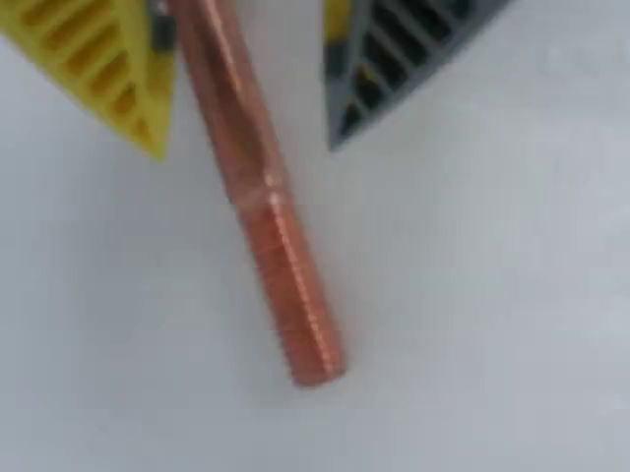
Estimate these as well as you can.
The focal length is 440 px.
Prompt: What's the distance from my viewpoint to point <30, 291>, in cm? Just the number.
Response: 16.2

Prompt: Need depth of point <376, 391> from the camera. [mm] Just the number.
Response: 163

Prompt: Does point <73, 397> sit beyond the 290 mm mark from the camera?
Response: Nope

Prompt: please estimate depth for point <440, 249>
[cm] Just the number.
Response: 16.5

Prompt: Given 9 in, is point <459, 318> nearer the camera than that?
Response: Yep

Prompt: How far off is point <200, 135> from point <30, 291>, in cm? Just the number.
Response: 8.4

